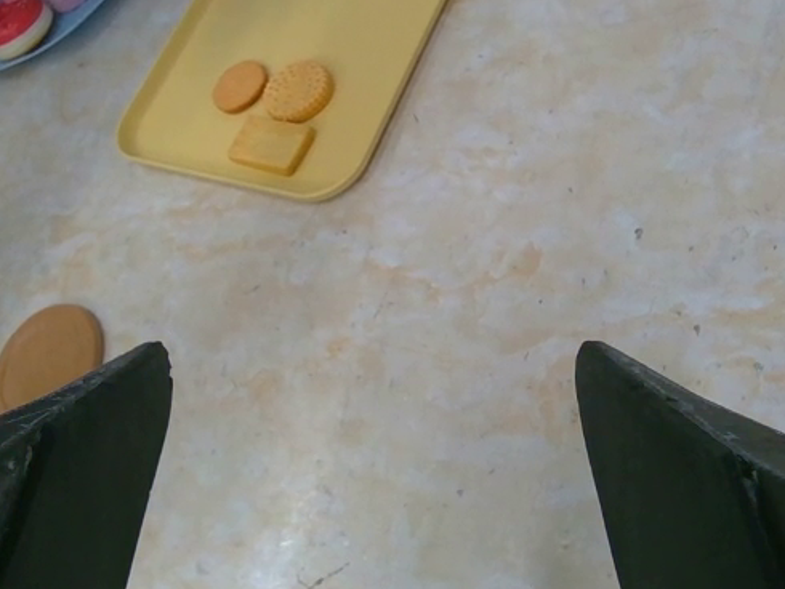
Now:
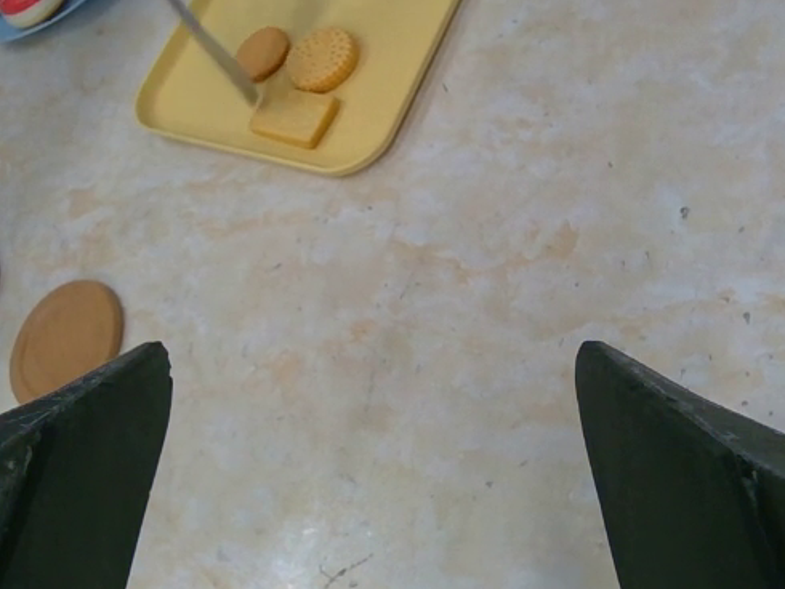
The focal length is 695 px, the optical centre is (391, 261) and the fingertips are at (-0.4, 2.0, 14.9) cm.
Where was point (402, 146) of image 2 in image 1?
[375, 173]
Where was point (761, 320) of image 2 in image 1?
[710, 332]
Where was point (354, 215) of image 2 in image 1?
[330, 238]
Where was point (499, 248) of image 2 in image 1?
[467, 269]
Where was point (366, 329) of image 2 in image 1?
[342, 347]
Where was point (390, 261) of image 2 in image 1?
[364, 282]
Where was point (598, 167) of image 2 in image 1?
[559, 192]
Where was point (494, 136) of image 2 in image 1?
[462, 164]
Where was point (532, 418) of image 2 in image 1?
[500, 428]
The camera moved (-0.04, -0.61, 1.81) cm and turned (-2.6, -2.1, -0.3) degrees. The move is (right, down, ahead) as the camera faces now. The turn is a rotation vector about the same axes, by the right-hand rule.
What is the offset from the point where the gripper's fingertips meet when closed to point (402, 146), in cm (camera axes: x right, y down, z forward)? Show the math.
Same point in image 1: (375, 173)
Lens distortion: small
With the camera's turn undone = (375, 173) rotated by (2.6, 2.1, 0.3) degrees = (401, 141)
Shift in y = 141 - 146 = -5 px, too small to triangulate
Depth by eye ≈ 40.4 cm
Right of the camera = (x - centre x) · depth / focal length = (402 - 391) · 40.4 / 695 = 0.6 cm
Down from the camera = (y - centre y) · depth / focal length = (146 - 261) · 40.4 / 695 = -6.7 cm
From the fingertips = (right, down, depth) - fingertips = (0.6, -6.7, 40.4) - (-0.4, 2.0, 14.9) = (1.0, -8.7, 25.5) cm
If I closed now, would that point be between the fingertips? no
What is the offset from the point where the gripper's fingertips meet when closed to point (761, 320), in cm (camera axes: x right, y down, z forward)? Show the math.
Same point in image 1: (710, 332)
Lens distortion: small, but the shift is too small to rely on once the turn is undone
Depth by eye ≈ 29.0 cm
Right of the camera ≈ 15.6 cm
Down from the camera ≈ 2.5 cm
From the fingertips = (right, down, depth) - fingertips = (15.6, 2.5, 29.0) - (-0.4, 2.0, 14.9) = (16.0, 0.5, 14.1) cm
If I closed now, would that point be between the fingertips? no
